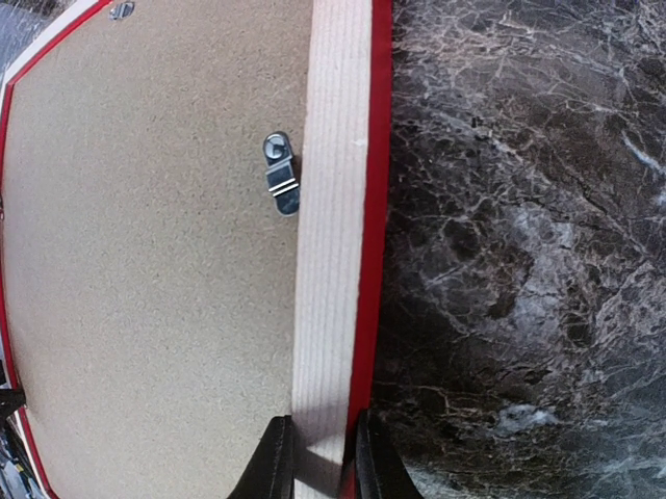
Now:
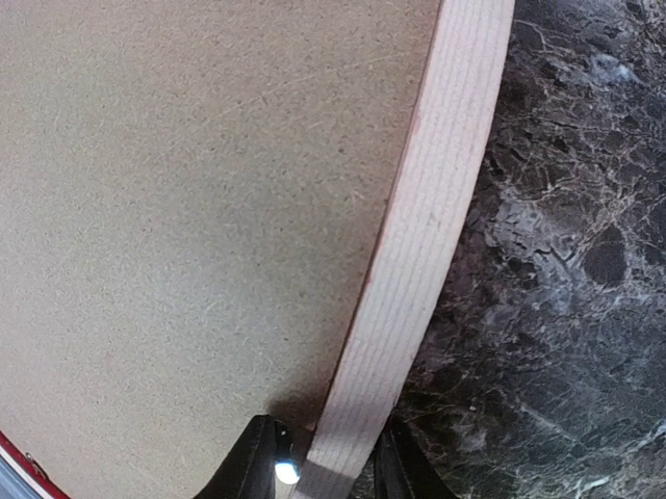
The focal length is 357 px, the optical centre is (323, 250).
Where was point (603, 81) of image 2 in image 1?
[509, 432]
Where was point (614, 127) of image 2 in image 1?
[514, 468]
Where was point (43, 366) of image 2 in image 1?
out of view
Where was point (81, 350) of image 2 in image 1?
out of view
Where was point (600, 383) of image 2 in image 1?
out of view
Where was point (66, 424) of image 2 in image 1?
out of view
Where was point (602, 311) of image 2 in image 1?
out of view
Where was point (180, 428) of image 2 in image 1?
out of view
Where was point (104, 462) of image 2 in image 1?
out of view
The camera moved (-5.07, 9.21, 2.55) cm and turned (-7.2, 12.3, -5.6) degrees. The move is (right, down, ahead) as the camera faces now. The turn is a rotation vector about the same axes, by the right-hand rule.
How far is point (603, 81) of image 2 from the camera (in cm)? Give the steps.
Same point in image 1: (509, 432)
Lens distortion: too large to triangulate
Estimated depth ≈ 7.2 cm
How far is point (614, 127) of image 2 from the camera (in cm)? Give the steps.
Same point in image 1: (514, 468)
Lens distortion: too large to triangulate
Estimated depth ≈ 7.3 cm
